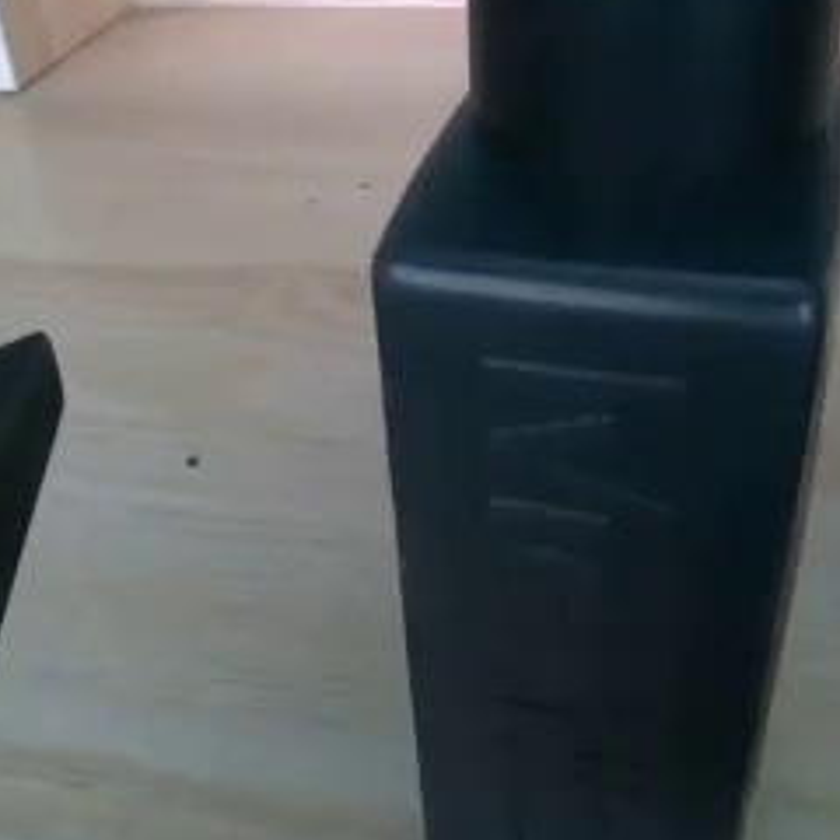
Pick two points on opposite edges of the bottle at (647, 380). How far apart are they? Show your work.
Real span ~ 3.1 cm
Endpoints: (378, 358), (825, 395)
Apparent span = sqrt((825 - 378)**2 + (395 - 358)**2) = 449 px
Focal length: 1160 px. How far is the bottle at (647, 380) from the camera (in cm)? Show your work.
Depth = focal length * real span / apparent span = 1160 * 3.1 / 449 = 8.0 cm
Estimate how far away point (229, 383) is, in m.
0.25
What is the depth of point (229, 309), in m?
0.28
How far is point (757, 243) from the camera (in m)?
0.07
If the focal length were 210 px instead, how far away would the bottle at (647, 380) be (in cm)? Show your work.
Depth = focal length * real span / apparent span = 210 * 3.1 / 449 = 1.4 cm
